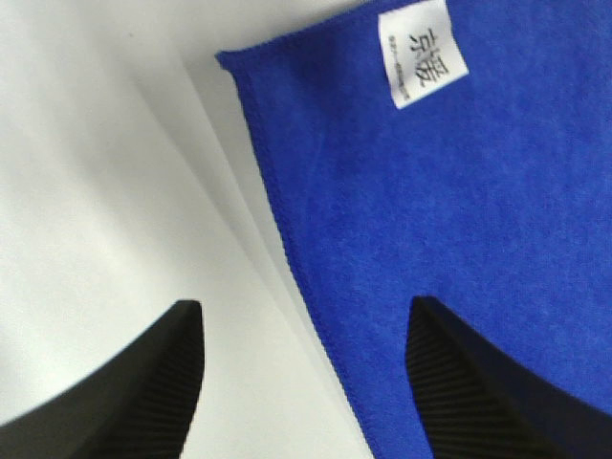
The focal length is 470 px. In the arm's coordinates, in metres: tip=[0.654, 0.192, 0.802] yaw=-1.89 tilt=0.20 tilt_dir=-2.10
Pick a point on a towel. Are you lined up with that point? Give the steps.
Towel: at (459, 239)
Going straight down, the gripper lands at: (267, 220)
Error right in the picture ≈ 0.083 m
Error up in the picture ≈ -0.014 m
Picture right, in the arm's axes = (cos(yaw), sin(yaw)) = (cos(-1.89), sin(-1.89)) = (-0.314, -0.949)
Picture up, in the arm's axes = (-sin(yaw), cos(yaw)) = (0.949, -0.314)
Move = error right × picture right + error up × picture up = 0.083 × (-0.314, -0.949) + (-0.014) × (0.949, -0.314) = (-0.039, -0.074) m
Target = tip + move = (0.654, 0.192) + (-0.039, -0.074) = (0.615, 0.118) m
Length of the move = √((-0.039)² + (-0.074)²) = 0.084 m
Lined up (within 0.02 m)? 0.084 ≥ 0.02, so no
